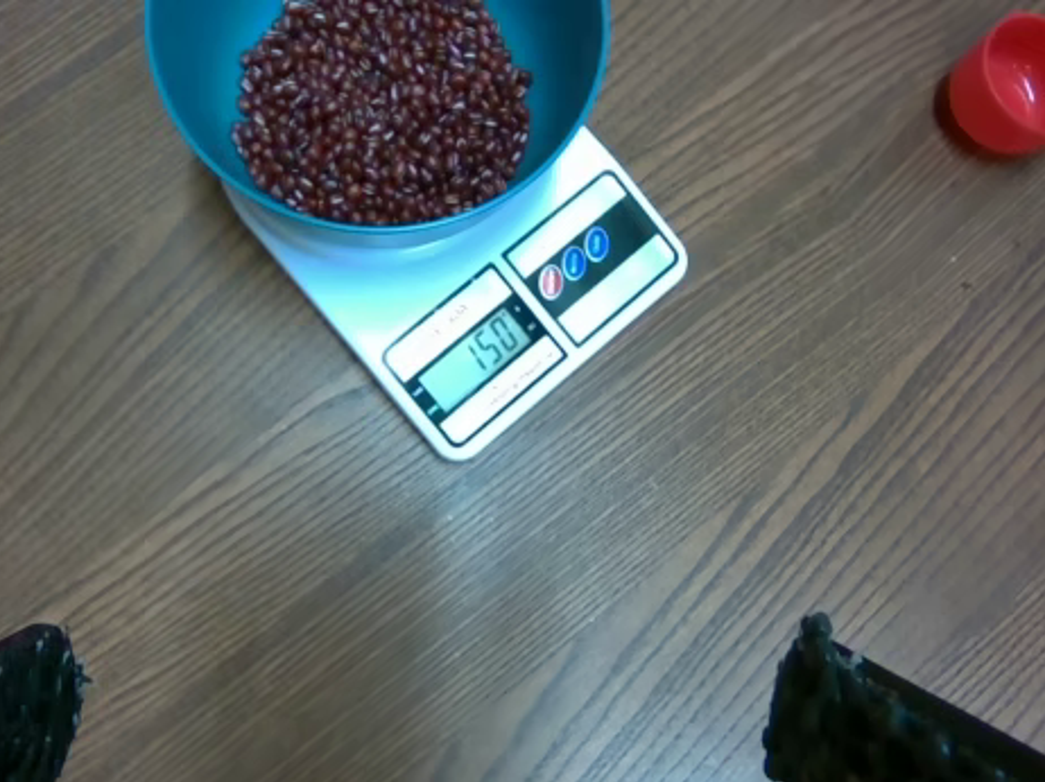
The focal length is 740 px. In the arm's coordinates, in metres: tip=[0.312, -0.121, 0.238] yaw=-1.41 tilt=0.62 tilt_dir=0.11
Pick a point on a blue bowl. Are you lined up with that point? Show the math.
Blue bowl: at (204, 32)
Going straight down, the gripper lands at: (414, 568)
Offset right in the picture ~ -0.089 m
Offset up in the picture ~ 0.213 m
Picture right, in the arm's axes = (cos(yaw), sin(yaw)) = (cos(-1.41), sin(-1.41)) = (0.160, -0.987)
Picture up, in the arm's axes = (-sin(yaw), cos(yaw)) = (0.987, 0.160)
Move = offset right * picture right + offset up * picture up = -0.089 * (0.160, -0.987) + 0.213 * (0.987, 0.160) = (0.196, 0.122) m
Target = tip + move = (0.312, -0.121) + (0.196, 0.122) = (0.508, 0.001) m
Distance to move = sqrt(0.196**2 + 0.122**2) = 0.231 m
Lined up (within 0.02 m)? 0.231 >= 0.02, so no
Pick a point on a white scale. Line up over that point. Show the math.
White scale: at (476, 313)
Going straight down, the gripper lands at: (414, 568)
Offset right in the picture ~ 0.026 m
Offset up in the picture ~ 0.115 m
Picture right, in the arm's axes = (cos(yaw), sin(yaw)) = (cos(-1.41), sin(-1.41)) = (0.160, -0.987)
Picture up, in the arm's axes = (-sin(yaw), cos(yaw)) = (0.987, 0.160)
Move = offset right * picture right + offset up * picture up = 0.026 * (0.160, -0.987) + 0.115 * (0.987, 0.160) = (0.118, -0.007) m
Target = tip + move = (0.312, -0.121) + (0.118, -0.007) = (0.430, -0.128) m
Distance to move = sqrt(0.118**2 + (-0.007)**2) = 0.118 m
Lined up before the move (within 0.02 m)? 0.118 >= 0.02, so no
